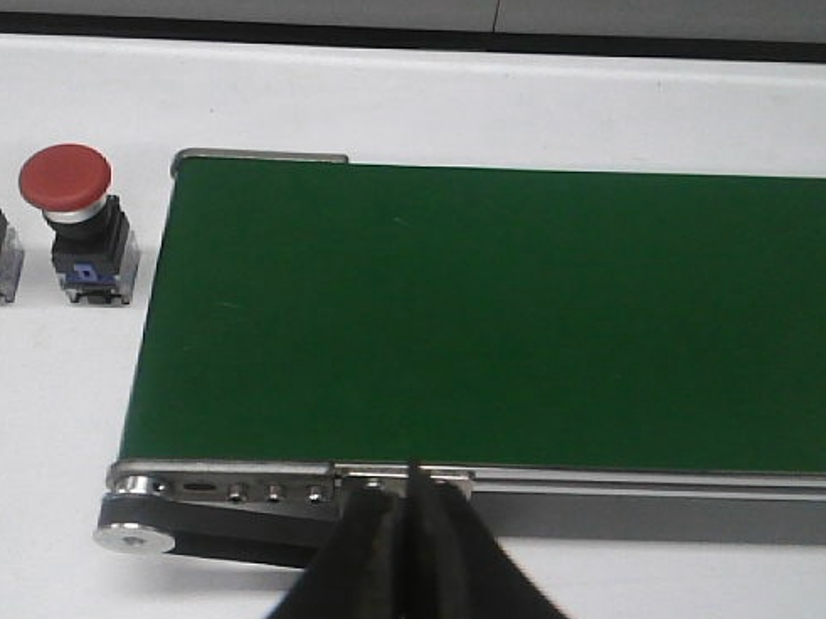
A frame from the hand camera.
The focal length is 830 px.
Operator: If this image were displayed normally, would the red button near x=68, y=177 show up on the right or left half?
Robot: left
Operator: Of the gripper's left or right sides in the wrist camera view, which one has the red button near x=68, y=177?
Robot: left
